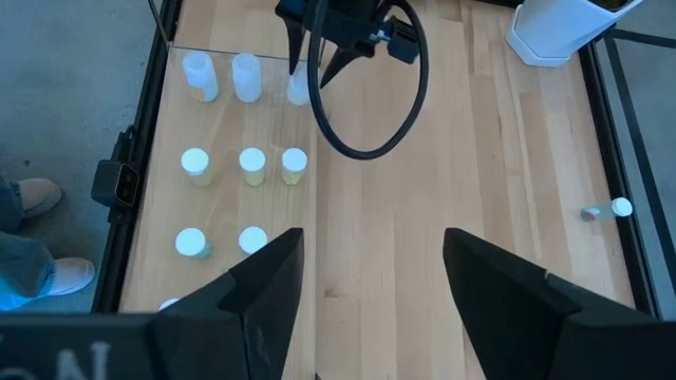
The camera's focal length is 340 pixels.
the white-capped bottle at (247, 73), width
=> That'd be about 33 mm.
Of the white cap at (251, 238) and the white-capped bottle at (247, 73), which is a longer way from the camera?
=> The white-capped bottle, I'd say.
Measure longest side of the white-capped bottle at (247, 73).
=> Best guess, 61 mm.
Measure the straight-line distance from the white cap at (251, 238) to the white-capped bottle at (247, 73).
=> The distance is about 191 mm.
